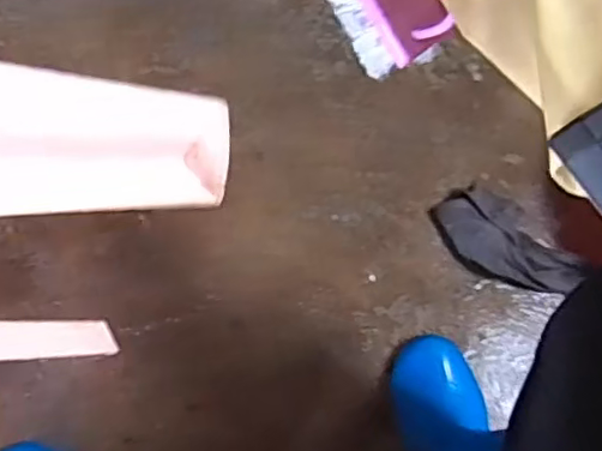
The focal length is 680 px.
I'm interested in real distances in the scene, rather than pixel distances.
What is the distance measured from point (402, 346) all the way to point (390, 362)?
0.076ft

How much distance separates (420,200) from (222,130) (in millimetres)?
418

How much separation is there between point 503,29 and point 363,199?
48.4cm

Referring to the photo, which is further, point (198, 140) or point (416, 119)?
point (416, 119)

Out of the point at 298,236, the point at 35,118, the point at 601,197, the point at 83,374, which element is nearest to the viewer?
the point at 601,197

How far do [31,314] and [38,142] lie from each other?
0.389 metres

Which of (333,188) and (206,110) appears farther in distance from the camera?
(333,188)

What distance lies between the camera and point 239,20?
2.859 feet

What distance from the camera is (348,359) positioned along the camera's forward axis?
0.745 m

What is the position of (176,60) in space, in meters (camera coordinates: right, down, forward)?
(-0.161, -0.211, 0.853)

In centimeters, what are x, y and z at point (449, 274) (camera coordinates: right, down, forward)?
(16.5, 5.5, 79.9)

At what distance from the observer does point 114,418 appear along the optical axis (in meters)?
0.715

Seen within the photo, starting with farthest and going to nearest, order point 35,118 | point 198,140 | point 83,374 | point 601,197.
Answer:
point 83,374, point 198,140, point 35,118, point 601,197

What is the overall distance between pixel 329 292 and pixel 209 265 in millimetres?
141

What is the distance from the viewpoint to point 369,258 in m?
0.799

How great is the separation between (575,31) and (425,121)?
54.0 cm

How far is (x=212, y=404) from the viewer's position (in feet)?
2.401

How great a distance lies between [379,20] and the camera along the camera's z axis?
38.6 cm

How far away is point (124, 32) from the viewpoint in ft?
2.843

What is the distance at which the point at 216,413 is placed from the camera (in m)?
0.731

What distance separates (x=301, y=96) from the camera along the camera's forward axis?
860 millimetres

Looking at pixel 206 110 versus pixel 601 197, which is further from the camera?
pixel 206 110

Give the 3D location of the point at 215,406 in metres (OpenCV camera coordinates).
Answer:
(-0.095, 0.196, 0.732)
